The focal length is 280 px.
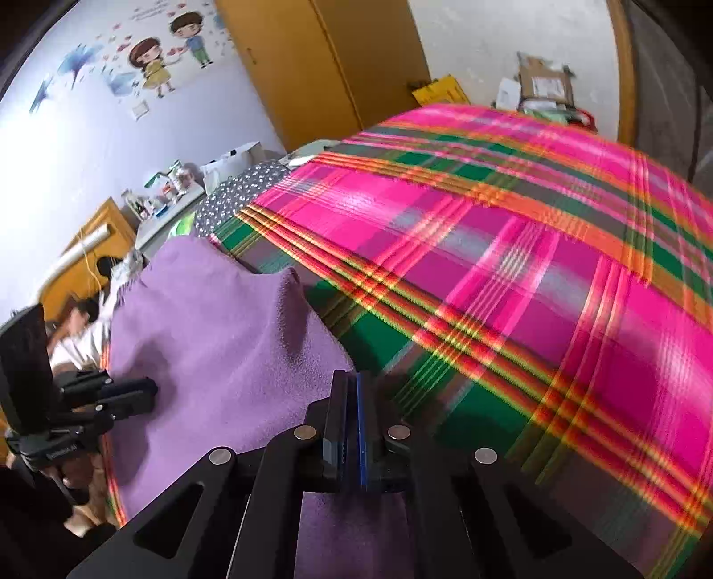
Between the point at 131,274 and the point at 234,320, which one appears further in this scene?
the point at 131,274

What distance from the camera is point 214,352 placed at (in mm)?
171

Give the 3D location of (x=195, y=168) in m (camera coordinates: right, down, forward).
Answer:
(-0.949, -0.818, 1.284)

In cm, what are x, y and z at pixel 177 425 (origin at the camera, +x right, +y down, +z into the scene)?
(-12.5, 8.4, 15.0)

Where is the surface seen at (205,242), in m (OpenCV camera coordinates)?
(-0.163, -0.068, 0.263)

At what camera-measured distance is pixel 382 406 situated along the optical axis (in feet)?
0.303

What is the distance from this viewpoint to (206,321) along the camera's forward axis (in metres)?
0.193

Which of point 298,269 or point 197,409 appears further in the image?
point 298,269

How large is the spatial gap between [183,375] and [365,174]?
0.875ft

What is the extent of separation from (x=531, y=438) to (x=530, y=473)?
17 mm

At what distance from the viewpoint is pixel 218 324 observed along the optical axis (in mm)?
184

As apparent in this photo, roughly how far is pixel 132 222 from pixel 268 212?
1.458 metres

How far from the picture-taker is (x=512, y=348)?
0.126 m

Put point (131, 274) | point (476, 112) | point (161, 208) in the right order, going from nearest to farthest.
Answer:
point (476, 112) → point (131, 274) → point (161, 208)

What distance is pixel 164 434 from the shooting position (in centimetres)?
14.8

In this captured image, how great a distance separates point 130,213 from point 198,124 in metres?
0.645

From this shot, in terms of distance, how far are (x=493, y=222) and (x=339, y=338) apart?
0.142m

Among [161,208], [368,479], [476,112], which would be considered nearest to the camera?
[368,479]

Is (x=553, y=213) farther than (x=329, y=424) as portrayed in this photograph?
Yes

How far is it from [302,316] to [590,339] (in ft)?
0.559

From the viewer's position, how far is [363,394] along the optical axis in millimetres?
97

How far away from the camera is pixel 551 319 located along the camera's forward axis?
12.6cm

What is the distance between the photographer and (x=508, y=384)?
0.117 m
